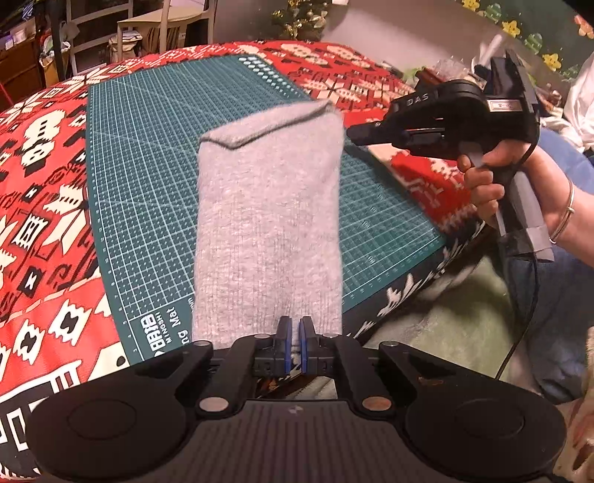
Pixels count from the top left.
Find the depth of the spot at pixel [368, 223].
25.0 centimetres
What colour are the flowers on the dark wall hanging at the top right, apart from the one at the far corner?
Those flowers are yellow.
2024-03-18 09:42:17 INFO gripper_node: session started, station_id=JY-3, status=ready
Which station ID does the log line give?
JY-3
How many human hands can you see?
One hand.
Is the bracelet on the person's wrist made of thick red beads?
No, the bracelet is a thin silver-coloured band.
